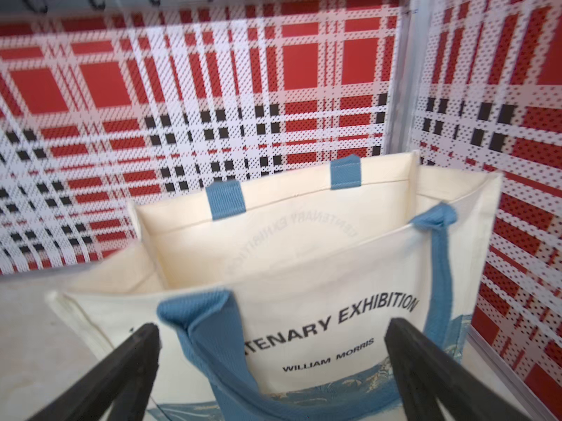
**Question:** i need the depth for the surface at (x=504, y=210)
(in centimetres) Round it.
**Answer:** 33 cm

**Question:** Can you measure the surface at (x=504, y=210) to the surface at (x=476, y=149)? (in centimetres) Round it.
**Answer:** 9 cm

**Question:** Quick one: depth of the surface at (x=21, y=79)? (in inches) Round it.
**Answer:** 15 in

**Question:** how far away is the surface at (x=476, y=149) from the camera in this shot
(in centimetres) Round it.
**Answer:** 36 cm

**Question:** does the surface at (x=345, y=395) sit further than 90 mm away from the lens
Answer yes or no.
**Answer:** Yes

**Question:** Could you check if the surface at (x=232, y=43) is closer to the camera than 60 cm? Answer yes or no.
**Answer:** Yes

